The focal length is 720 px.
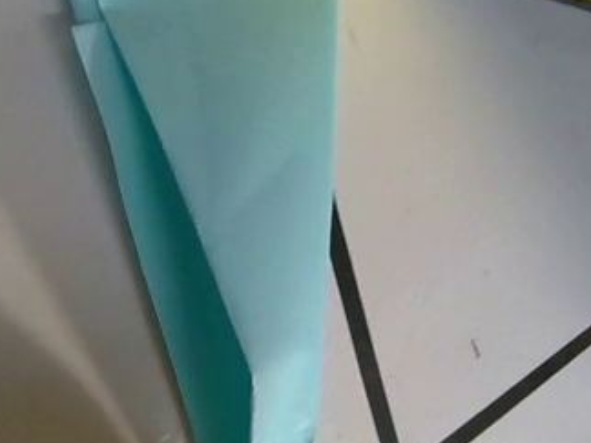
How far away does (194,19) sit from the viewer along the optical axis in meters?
0.09

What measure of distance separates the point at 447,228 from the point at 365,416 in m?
0.04

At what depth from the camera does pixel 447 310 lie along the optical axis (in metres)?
0.12

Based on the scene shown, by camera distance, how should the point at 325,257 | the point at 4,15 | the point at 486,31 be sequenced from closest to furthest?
1. the point at 4,15
2. the point at 325,257
3. the point at 486,31

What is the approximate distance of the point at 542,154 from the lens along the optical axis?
142mm

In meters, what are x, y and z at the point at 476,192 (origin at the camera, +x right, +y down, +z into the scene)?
(0.031, -0.005, 0.129)

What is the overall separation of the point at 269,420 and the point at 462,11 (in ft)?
0.25

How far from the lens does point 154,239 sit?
0.09m

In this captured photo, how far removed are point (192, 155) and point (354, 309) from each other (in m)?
0.04

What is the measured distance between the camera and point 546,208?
5.62 inches

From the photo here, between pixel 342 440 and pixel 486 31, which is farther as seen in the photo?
pixel 486 31

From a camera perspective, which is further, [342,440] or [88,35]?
[342,440]

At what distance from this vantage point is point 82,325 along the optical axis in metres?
0.08

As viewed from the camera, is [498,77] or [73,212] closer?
[73,212]

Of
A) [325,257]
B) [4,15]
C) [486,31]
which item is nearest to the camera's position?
[4,15]

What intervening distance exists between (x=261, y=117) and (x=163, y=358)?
0.03 m

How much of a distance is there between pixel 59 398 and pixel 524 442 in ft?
0.31

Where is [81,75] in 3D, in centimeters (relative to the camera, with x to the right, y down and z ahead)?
(-2.5, -1.7, 8.4)

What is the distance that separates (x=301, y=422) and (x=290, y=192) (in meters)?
0.03

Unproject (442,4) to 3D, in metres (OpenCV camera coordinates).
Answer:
(0.024, -0.035, 0.124)

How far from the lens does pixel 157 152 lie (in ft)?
0.29

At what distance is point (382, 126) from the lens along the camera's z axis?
4.52 inches

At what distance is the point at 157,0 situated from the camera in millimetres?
88
